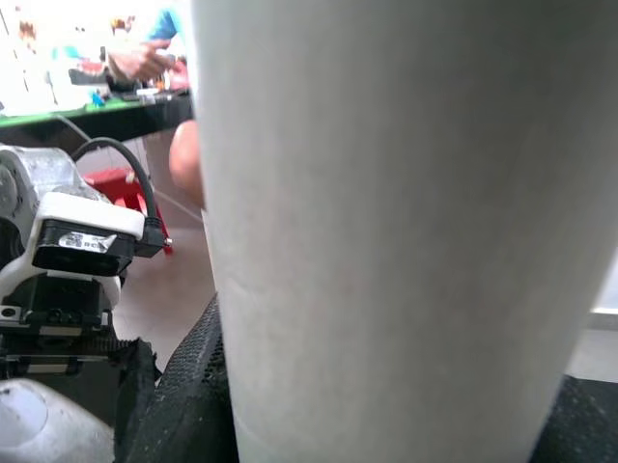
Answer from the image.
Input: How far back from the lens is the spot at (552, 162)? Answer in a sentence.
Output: The spot at (552, 162) sits about 4.2 cm away.
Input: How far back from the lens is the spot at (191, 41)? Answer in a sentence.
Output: The spot at (191, 41) sits about 5.1 cm away.
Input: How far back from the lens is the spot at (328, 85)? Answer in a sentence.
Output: The spot at (328, 85) sits about 4.2 cm away.
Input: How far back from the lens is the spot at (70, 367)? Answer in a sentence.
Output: The spot at (70, 367) sits about 21.5 cm away.
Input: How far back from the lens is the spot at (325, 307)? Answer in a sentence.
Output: The spot at (325, 307) sits about 5.0 cm away.
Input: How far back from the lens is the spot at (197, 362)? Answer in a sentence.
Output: The spot at (197, 362) sits about 6.7 cm away.
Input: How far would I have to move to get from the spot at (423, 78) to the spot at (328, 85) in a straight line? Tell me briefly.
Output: Roughly 1.0 cm.
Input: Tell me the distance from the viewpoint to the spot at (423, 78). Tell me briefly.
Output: Depth: 4.0 cm.
